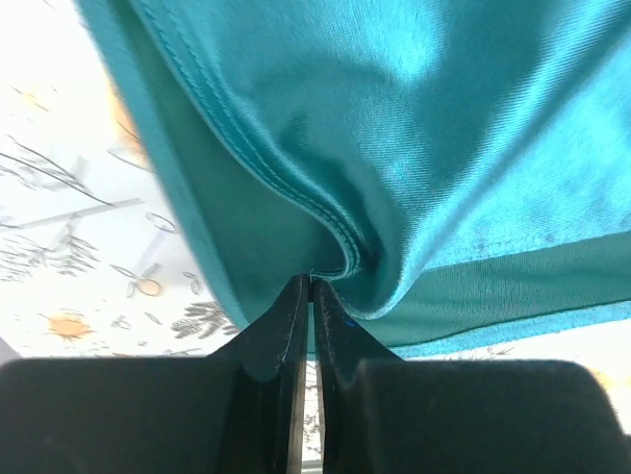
If I'm looking through this camera, how far away is the point at (621, 366)? Roughly is fine. -> 0.19 m
If I'm looking through this camera, how far away is the point at (447, 149)? Roughly is fine. -> 0.12 m
If I'm looking through this camera, how far away is the point at (137, 35)? Roughly is fine. -> 0.11 m
